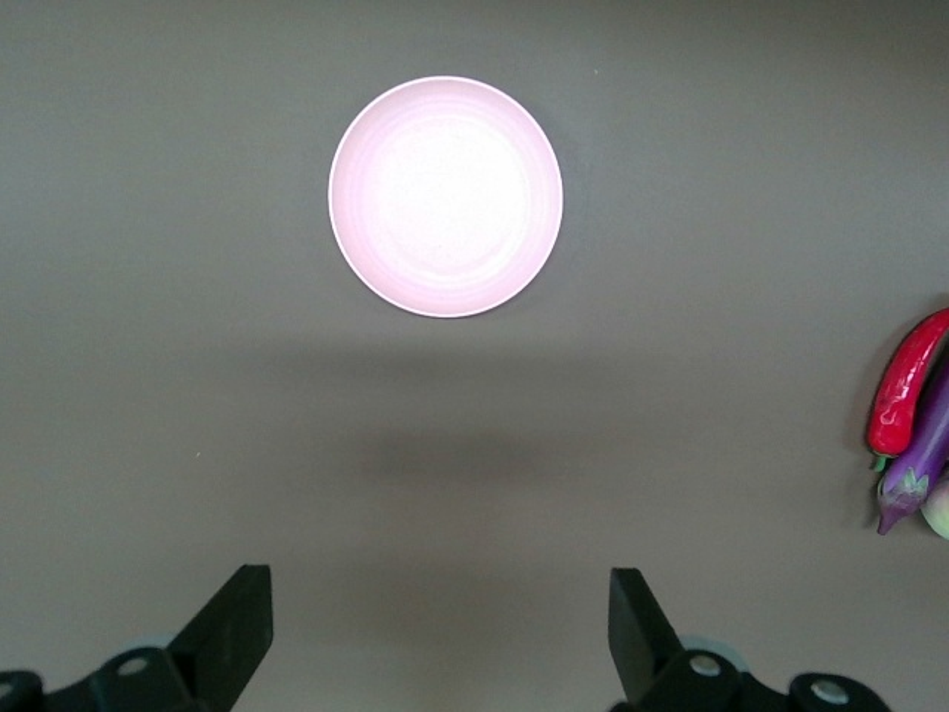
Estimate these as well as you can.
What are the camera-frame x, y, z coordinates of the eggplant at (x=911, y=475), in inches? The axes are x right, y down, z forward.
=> (16.0, 4.2, 21.0)
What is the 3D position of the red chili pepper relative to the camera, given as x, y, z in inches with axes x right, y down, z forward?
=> (15.3, 1.2, 20.9)
